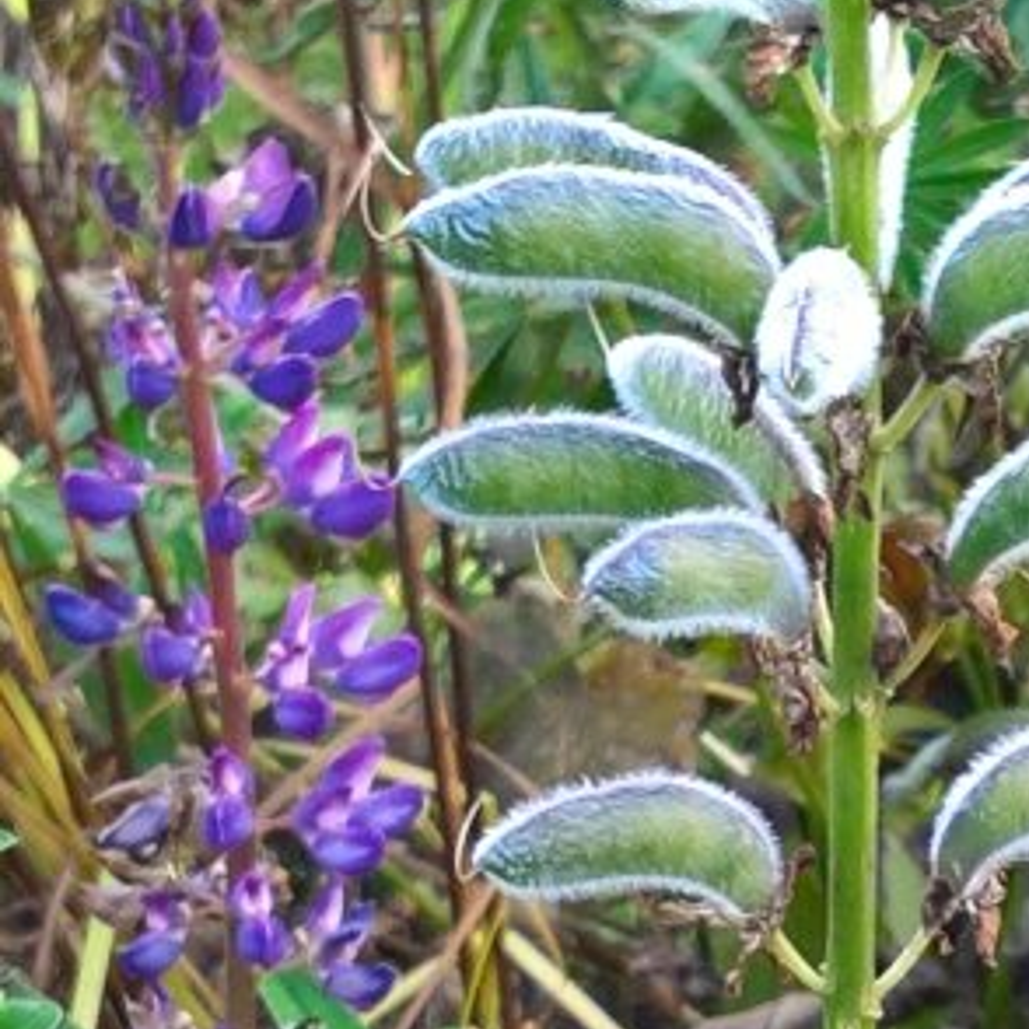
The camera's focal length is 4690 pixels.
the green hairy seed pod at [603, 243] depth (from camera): 50 cm
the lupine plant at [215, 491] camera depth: 67 cm
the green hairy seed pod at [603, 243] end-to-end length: 4 cm
